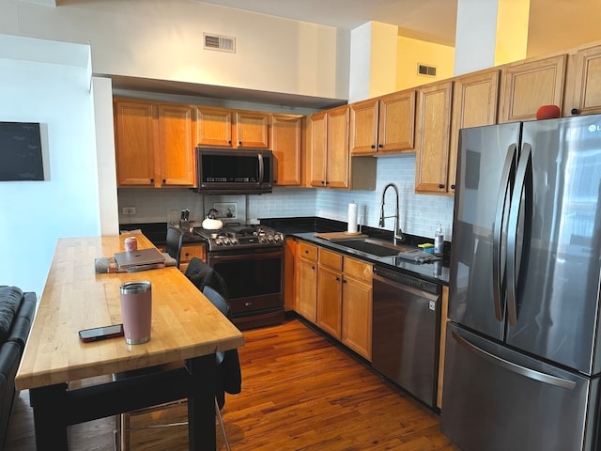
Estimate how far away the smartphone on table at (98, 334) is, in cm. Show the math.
Edges: (78, 337), (123, 329)
Actual size ≈ 14.6 cm
Size in pixels = √((123 - 78)² + (337 - 329)²) = 46 px
Focal length ≈ 400 px
Distance from the camera = focal length · actual size / size in pixels = 400 · 14.6 / 46 = 127.0 cm
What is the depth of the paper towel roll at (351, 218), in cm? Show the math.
Edges: (353, 202), (352, 233)
Actual size ≈ 30.4 cm
Size in pixels = √((353 - 352)² + (233 - 202)²) = 31 px
Distance from the camera = focal length · actual size / size in pixels = 400 · 30.4 / 31 = 392.3 cm
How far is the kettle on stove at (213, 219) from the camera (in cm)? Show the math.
Edges: (212, 208), (212, 230)
Actual size ≈ 22.1 cm
Size in pixels = 230 - 208 = 22 px
Distance from the camera = focal length · actual size / size in pixels = 400 · 22.1 / 22 = 401.8 cm
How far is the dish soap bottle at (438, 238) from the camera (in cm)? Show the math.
Edges: (439, 223), (438, 256)
Actual size ≈ 23.3 cm
Size in pixels = √((439 - 438)² + (256 - 223)²) = 33 px
Distance from the camera = focal length · actual size / size in pixels = 400 · 23.3 / 33 = 282.4 cm
